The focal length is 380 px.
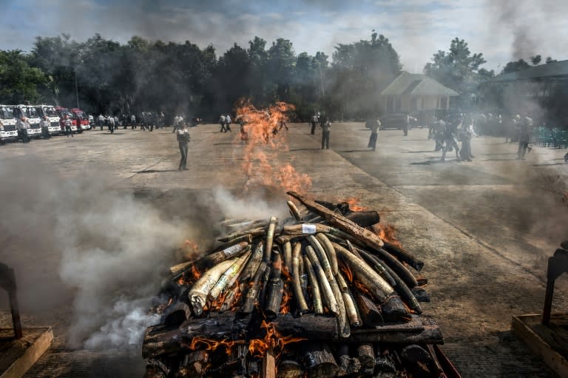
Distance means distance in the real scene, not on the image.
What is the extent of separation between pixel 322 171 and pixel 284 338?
11637 millimetres

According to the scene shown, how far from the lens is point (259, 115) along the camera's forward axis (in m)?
20.0

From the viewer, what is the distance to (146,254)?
649 centimetres

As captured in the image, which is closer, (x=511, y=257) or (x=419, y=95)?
(x=511, y=257)

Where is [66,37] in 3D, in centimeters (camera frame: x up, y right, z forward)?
(332, -477, 839)

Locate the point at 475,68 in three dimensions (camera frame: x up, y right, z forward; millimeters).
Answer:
(15217, 24225, 48375)

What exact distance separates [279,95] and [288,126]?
61.0 feet

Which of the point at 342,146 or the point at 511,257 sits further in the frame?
the point at 342,146

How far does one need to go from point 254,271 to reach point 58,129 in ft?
103

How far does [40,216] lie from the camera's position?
29.5 feet

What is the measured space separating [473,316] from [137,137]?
29.7 m

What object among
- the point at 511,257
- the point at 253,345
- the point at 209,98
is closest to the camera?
the point at 253,345

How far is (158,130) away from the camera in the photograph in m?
37.6

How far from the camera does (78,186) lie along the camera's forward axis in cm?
1211

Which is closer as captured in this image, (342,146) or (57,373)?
(57,373)

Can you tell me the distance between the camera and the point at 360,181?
12.8 m

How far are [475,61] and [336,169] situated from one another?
4095cm

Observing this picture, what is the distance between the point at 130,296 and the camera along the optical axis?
5.16m

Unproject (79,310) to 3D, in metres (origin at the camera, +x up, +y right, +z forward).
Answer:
(-1.56, -2.62, 4.92)

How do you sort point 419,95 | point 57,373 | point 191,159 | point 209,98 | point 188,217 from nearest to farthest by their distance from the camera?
point 57,373
point 188,217
point 191,159
point 209,98
point 419,95

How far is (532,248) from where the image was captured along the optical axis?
23.0 ft

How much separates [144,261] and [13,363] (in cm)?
266

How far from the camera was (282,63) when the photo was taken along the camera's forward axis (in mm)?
19922
